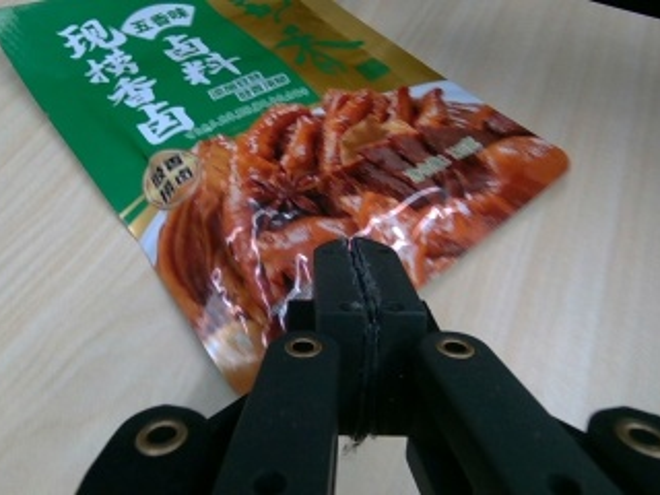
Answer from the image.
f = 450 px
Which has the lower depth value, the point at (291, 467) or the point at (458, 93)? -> the point at (291, 467)
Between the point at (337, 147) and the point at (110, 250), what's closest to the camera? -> the point at (110, 250)
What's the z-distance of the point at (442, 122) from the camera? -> about 20.2 cm
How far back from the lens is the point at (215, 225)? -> about 16.0 cm
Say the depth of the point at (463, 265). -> about 16.9 cm
